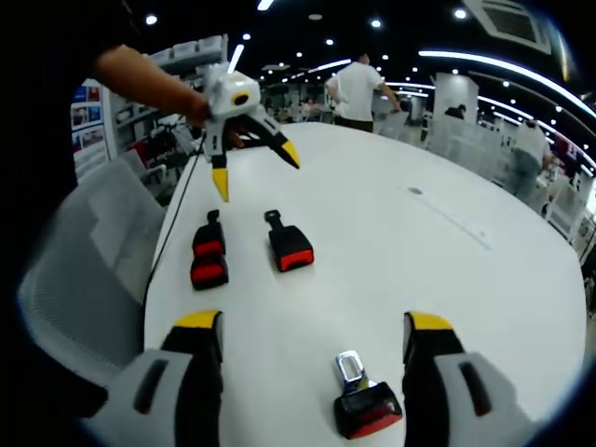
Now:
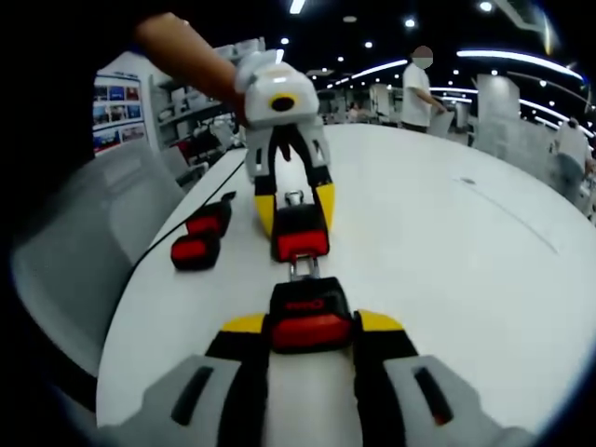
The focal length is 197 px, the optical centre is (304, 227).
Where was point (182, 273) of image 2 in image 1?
[200, 291]
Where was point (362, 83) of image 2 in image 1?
[318, 77]
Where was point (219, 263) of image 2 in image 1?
[231, 279]
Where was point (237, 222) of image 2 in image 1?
[229, 239]
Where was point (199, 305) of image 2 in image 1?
[227, 314]
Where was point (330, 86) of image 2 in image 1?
[285, 80]
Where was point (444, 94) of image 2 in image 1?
[400, 88]
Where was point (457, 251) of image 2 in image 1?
[401, 255]
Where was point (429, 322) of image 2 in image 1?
[383, 303]
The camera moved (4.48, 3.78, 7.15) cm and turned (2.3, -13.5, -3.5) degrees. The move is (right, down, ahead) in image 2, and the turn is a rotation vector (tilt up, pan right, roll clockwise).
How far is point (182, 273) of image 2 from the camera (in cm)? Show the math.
In image 1: (200, 291)
Lens distortion: too large to triangulate
Estimated depth ≈ 18.2 cm
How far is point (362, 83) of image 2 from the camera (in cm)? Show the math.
In image 1: (318, 77)
Lens distortion: too large to triangulate
Estimated depth ≈ 477.5 cm
